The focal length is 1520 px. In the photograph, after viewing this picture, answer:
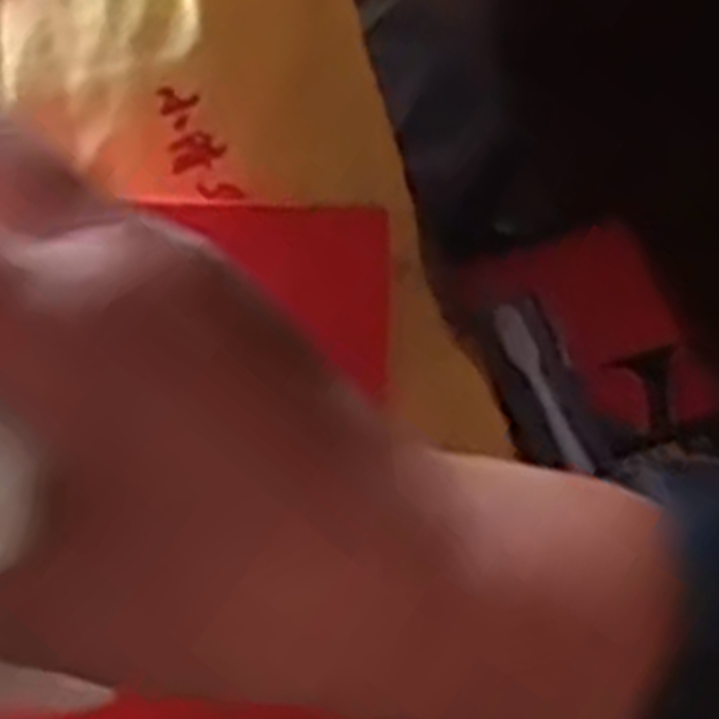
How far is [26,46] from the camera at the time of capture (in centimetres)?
45.2

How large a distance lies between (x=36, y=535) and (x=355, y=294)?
0.768 ft

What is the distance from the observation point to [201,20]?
442 mm

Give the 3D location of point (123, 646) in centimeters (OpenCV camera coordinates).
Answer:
(-4.1, 4.9, 27.2)

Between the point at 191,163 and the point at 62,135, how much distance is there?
0.040 m

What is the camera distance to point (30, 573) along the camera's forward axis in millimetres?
264

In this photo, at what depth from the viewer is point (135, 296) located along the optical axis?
0.258m

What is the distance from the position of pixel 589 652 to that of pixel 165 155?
0.761ft

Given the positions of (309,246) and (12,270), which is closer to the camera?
(12,270)

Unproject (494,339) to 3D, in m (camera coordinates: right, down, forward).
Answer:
(0.054, -0.008, 0.617)

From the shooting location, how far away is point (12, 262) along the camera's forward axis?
25.1cm

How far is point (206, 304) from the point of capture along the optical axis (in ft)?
0.884

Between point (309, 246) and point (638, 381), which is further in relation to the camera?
point (638, 381)

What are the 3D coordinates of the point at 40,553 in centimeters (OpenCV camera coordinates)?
(-5.4, 3.3, 26.3)

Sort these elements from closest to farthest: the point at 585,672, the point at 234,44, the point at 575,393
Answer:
the point at 585,672, the point at 234,44, the point at 575,393

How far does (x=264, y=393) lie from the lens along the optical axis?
26.9 centimetres

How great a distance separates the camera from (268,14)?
44.9 cm

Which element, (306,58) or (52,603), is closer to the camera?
(52,603)

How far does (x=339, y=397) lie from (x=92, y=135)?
199mm

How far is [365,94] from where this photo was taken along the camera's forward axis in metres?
0.477

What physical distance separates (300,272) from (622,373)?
21.1 centimetres

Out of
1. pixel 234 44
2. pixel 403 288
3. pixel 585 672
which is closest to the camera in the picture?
pixel 585 672

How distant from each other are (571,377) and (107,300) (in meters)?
0.394
